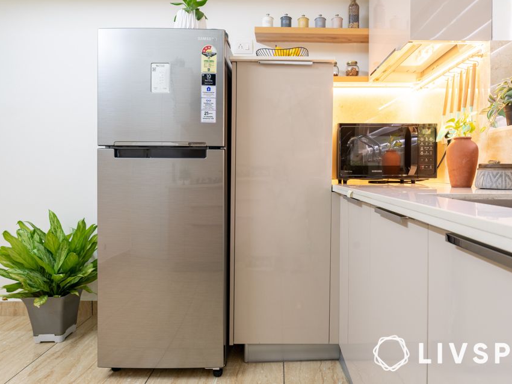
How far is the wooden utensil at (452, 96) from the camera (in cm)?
191.7
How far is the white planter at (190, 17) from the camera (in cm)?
182.3
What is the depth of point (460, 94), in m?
1.85
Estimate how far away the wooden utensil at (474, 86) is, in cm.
175.5
